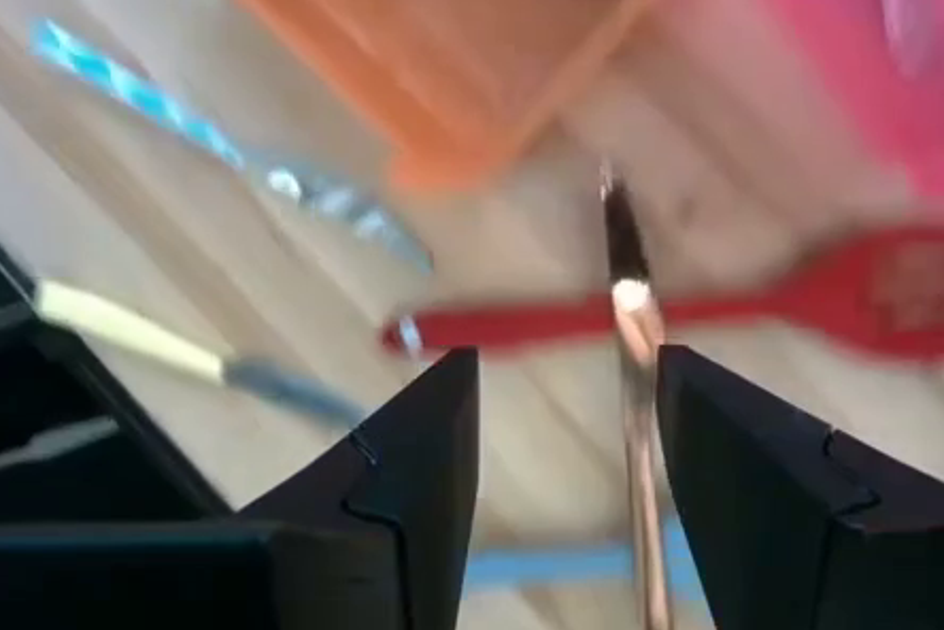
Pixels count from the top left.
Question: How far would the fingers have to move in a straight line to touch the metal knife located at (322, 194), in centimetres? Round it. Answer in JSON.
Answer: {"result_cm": 25}

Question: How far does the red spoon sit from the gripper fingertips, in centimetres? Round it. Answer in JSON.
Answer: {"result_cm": 22}

